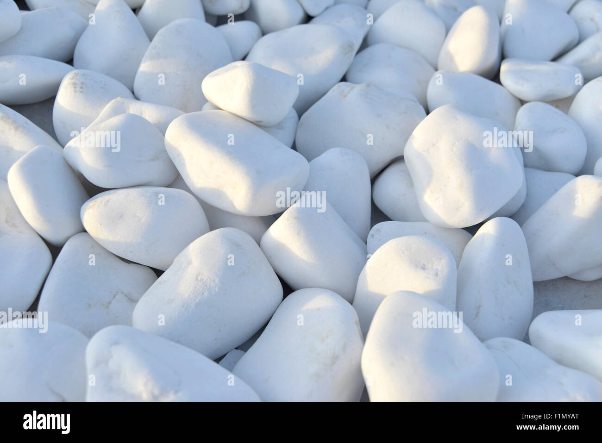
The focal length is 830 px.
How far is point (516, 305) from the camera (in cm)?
40.7
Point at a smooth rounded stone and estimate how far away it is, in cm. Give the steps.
Location: (155, 371)
Opposite edges: (85, 356), (256, 395)
Span in the image = √((256 − 85)² + (395 − 356)²) = 175 px
True span ≈ 7.0 cm
Distance = focal length × true span / span in the image = 830 × 7.0 / 175 = 33.2 cm
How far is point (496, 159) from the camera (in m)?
0.42
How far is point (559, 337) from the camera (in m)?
0.39
